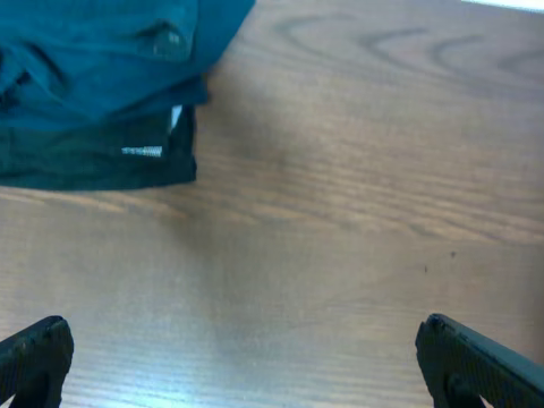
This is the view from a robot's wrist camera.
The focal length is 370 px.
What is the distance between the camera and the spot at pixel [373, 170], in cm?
42.6 centimetres
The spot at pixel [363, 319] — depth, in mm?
374 millimetres
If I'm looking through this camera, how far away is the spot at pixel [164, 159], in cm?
35.5 centimetres
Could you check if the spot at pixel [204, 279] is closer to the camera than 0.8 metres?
yes
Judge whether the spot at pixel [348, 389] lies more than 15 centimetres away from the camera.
yes
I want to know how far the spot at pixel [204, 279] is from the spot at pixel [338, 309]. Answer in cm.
13.6 centimetres
